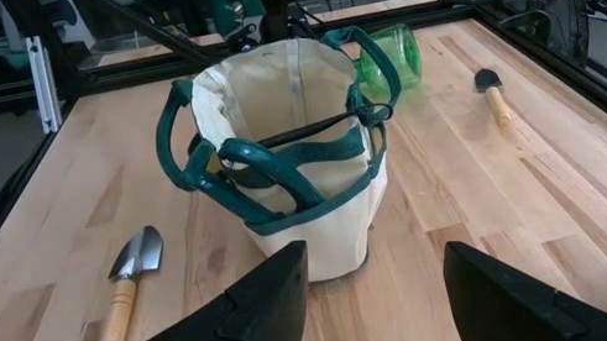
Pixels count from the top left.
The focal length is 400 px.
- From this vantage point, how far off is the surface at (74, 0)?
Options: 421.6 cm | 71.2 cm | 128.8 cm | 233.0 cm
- 71.2 cm
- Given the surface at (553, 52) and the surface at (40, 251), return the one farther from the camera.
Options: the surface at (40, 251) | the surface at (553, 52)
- the surface at (553, 52)
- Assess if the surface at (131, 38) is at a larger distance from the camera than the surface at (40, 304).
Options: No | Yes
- Yes
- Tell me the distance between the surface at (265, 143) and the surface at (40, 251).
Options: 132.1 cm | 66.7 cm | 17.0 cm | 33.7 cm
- 33.7 cm
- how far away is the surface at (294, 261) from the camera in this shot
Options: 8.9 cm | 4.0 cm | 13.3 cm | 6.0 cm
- 8.9 cm
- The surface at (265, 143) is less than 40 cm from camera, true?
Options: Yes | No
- Yes
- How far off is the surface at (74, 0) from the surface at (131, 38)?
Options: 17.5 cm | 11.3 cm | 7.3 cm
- 17.5 cm
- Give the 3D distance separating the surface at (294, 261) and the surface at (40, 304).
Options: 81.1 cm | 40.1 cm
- 40.1 cm
